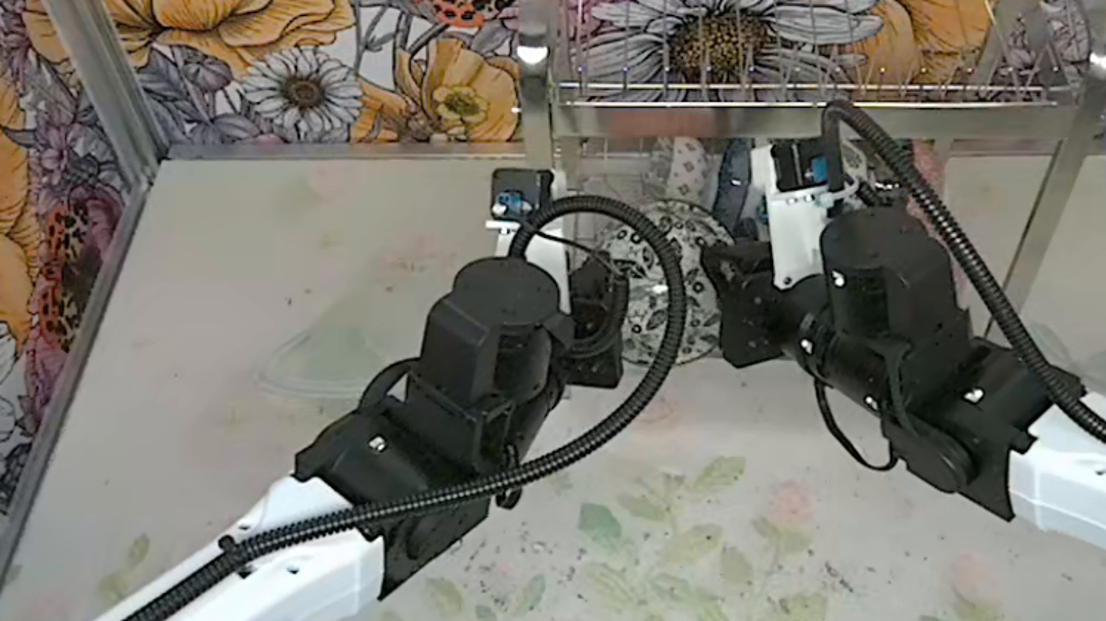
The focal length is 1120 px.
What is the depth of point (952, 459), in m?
0.589
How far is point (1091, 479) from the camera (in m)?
0.543
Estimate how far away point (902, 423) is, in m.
0.611
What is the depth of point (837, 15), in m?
1.143
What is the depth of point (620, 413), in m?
0.562
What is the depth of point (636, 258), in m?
0.810
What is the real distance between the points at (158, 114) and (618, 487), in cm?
66.5
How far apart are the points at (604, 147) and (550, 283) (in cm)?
59.1
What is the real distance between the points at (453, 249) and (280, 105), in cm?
26.7
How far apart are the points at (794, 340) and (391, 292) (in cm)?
53.6
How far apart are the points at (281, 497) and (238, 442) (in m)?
0.501
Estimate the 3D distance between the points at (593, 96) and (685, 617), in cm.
56.6
